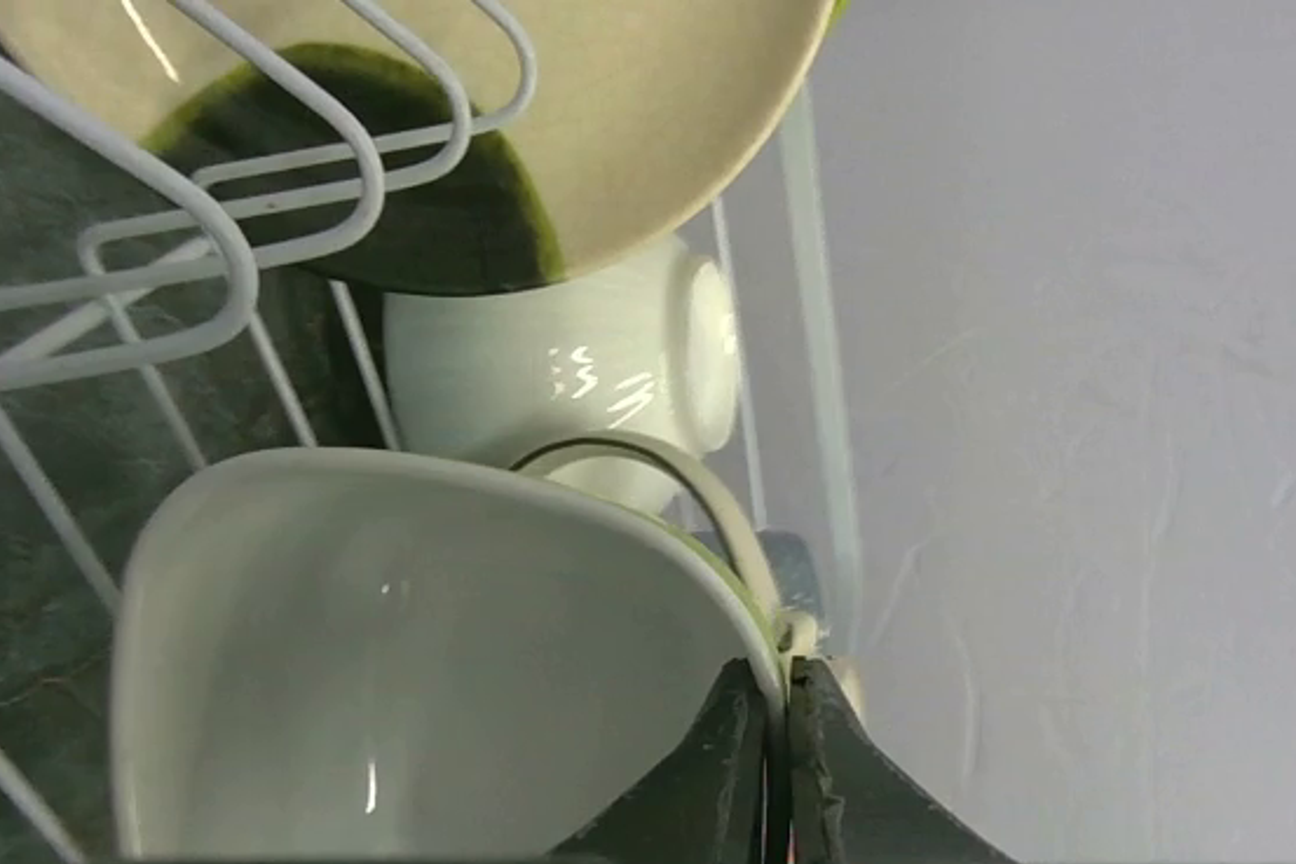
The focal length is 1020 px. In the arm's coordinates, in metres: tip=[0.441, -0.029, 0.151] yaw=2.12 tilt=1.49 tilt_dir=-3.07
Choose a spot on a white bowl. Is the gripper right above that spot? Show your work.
White bowl: at (425, 638)
Spot straight below the gripper: (291, 685)
Gap right in the picture ~ 0.006 m
Gap up in the picture ~ 0.007 m
Picture right, in the arm's axes = (cos(yaw), sin(yaw)) = (cos(2.12), sin(2.12)) = (-0.522, 0.853)
Picture up, in the arm's axes = (-sin(yaw), cos(yaw)) = (-0.853, -0.522)
Move = gap right * picture right + gap up * picture up = 0.006 * (-0.522, 0.853) + 0.007 * (-0.853, -0.522) = (-0.009, 0.001) m
Goal = tip + move = (0.441, -0.029) + (-0.009, 0.001) = (0.432, -0.028) m
Length of the move = sqrt((-0.009)**2 + 0.001**2) = 0.009 m
Lined up (within 0.02 m)? 0.009 < 0.02, so yes
